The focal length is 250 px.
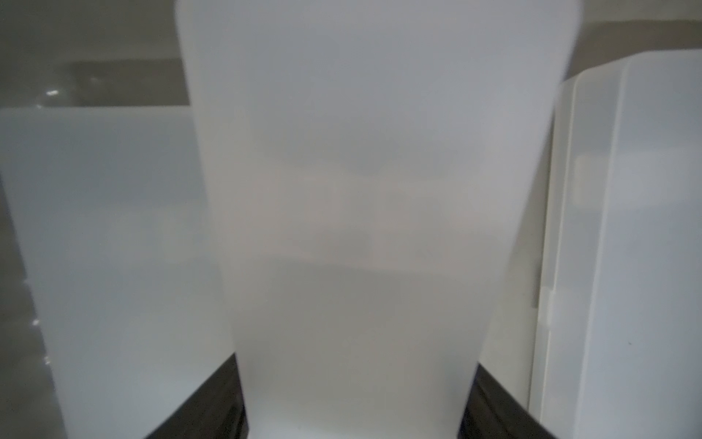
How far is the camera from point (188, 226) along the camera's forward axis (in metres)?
0.100

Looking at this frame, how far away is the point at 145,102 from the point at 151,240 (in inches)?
1.97

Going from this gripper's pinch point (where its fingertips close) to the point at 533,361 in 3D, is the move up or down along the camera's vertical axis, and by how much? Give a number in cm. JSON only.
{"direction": "down", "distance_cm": 1.9}

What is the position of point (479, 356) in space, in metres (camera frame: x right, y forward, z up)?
(0.066, 0.125, -0.065)

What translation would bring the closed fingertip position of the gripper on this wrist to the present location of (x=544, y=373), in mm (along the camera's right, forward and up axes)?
(102, 33, -26)

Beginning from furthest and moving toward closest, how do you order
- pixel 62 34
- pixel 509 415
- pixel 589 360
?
pixel 589 360
pixel 62 34
pixel 509 415

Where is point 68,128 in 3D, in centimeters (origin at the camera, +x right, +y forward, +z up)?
(-10.6, 9.3, 3.2)

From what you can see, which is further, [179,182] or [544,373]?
[544,373]

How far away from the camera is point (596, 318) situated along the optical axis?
108 mm

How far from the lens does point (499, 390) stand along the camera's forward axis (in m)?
0.069

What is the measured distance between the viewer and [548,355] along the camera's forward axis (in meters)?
0.126

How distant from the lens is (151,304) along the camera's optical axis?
0.343 ft

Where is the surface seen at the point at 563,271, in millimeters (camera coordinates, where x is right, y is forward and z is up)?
(101, 116, -23)

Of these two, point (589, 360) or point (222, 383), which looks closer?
point (222, 383)

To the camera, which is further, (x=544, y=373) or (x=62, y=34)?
(x=544, y=373)

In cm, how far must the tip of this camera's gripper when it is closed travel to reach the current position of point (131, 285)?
9.4

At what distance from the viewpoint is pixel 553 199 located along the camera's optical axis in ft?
0.359

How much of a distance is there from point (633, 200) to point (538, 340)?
0.072 metres

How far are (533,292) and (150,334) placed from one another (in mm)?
176

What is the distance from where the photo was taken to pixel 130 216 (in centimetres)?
9.7

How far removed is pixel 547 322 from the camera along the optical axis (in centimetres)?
12.2

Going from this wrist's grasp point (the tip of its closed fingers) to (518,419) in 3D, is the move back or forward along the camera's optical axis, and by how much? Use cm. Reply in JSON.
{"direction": "back", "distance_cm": 3.6}

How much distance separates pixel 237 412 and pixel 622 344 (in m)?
0.157

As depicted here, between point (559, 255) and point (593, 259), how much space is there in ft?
0.038

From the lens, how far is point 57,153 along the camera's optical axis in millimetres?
93

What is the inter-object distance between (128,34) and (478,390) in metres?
0.163

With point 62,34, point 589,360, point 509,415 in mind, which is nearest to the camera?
point 509,415
